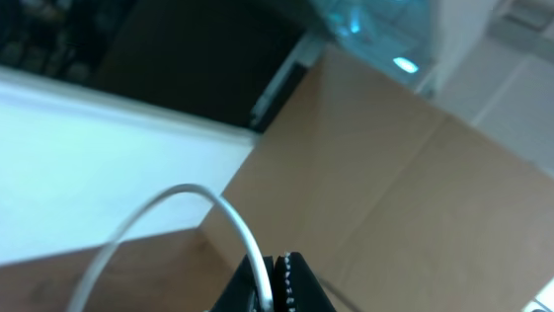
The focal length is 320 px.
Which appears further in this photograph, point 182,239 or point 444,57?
point 444,57

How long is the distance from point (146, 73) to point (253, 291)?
2.246ft

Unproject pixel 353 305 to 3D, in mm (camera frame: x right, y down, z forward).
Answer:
(212, 418, 893)

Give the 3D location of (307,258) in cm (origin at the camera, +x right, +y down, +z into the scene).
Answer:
(9.1, 30.6, 96.3)

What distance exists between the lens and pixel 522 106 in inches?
107.72

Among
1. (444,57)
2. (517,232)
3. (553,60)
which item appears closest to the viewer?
(517,232)

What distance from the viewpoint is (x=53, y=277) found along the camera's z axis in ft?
2.145

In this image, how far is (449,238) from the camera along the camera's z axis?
805mm

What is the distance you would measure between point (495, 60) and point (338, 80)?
104.62 inches

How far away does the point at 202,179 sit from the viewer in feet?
3.185

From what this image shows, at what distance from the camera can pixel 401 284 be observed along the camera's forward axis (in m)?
0.847

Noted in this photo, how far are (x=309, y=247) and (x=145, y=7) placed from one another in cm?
74.6

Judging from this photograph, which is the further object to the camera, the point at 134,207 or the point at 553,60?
the point at 553,60

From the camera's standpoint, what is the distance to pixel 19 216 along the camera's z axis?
1.895 feet

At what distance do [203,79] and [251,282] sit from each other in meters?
0.774

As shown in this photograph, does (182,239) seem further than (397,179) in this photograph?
Yes

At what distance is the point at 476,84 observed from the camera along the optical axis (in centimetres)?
290.6

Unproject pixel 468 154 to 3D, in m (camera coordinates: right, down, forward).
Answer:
(0.477, -0.004, 0.800)

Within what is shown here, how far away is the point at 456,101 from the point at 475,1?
1.114 meters

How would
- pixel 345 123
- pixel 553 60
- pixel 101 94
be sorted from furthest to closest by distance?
pixel 553 60 > pixel 345 123 > pixel 101 94

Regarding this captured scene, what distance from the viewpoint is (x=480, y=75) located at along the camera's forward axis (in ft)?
9.515

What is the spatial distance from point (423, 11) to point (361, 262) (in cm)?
139.9

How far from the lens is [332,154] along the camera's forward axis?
0.954 metres
